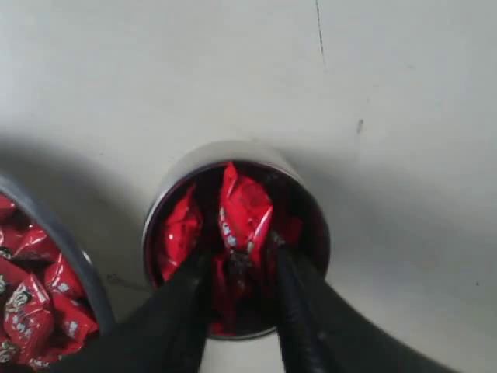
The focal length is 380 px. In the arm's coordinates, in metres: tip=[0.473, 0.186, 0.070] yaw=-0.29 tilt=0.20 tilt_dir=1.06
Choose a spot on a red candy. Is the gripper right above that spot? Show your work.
Red candy: pixel (60, 279)
Going straight down, the gripper lands at: (243, 260)
Error right in the picture ≈ -0.088 m
Error up in the picture ≈ -0.036 m
Picture right, in the arm's axes = (cos(yaw), sin(yaw)) = (cos(-0.29), sin(-0.29)) = (0.958, -0.286)
Picture up, in the arm's axes = (-sin(yaw), cos(yaw)) = (0.286, 0.958)
Move = error right * picture right + error up * picture up = -0.088 * (0.958, -0.286) + (-0.036) * (0.286, 0.958) = (-0.095, -0.009) m
Goal = tip + move = (0.473, 0.186) + (-0.095, -0.009) = (0.378, 0.177) m
Length of the move = sqrt((-0.095)^2 + (-0.009)^2) = 0.095 m
Lined up (within 0.02 m)? 0.095 >= 0.02, so no
